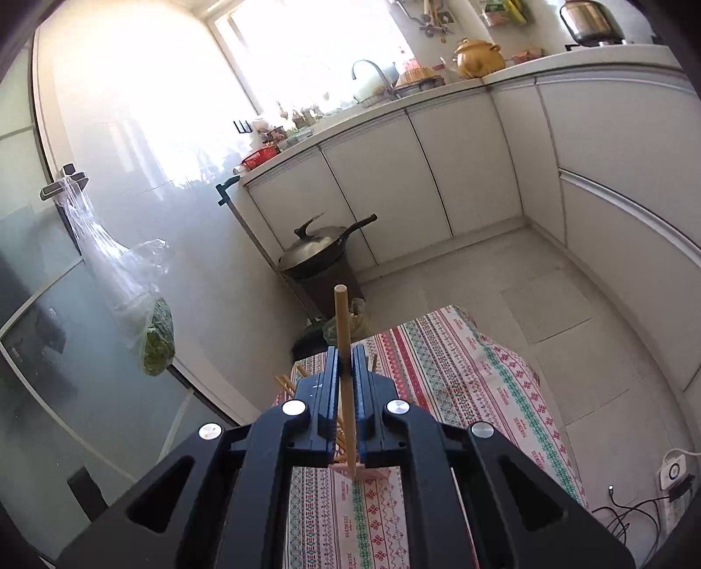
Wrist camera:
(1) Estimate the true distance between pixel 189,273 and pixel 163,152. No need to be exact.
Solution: 0.45m
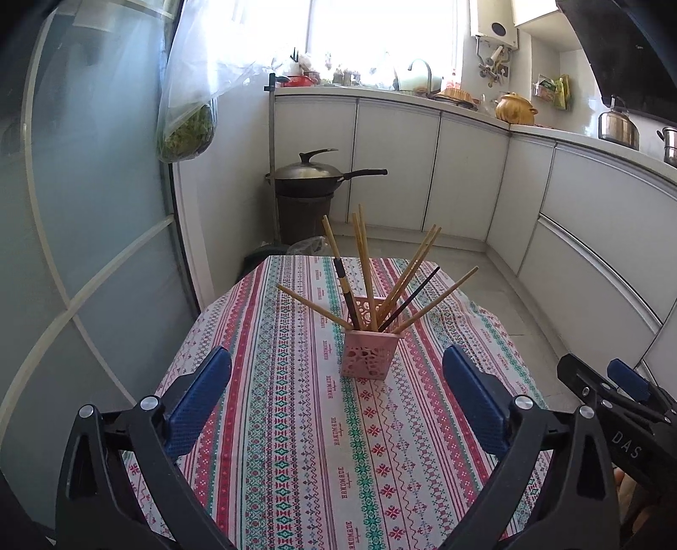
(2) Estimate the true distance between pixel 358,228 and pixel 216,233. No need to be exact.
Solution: 0.59m
